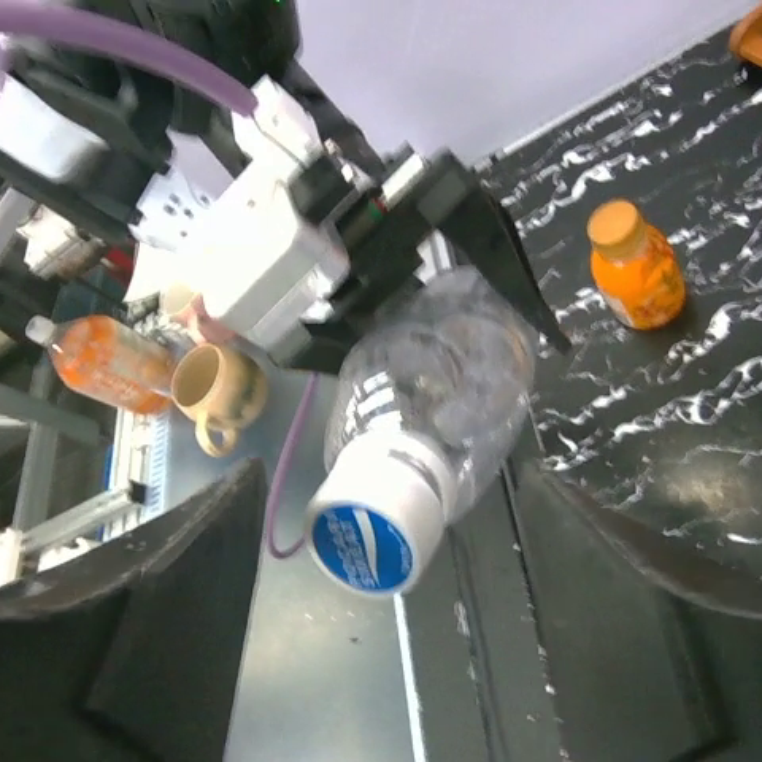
If the picture stays fixed, which way must the frame move to put the mug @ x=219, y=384 in the centre, left or right? Left
Suppose the mug gets flicked horizontally so it leaves the picture as soon as possible. Does it go right or left? Left
Suppose you skip the white bottle cap @ x=381, y=508 except when it is nearer the camera than the mug. Do you skip the white bottle cap @ x=381, y=508? No
Pulled directly away from the camera, would the mug lead the way ahead of the white bottle cap @ x=381, y=508? Yes
Going from the top of the image toward the bottom, which do you get to later: the white bottle cap @ x=381, y=508 or the mug? The white bottle cap
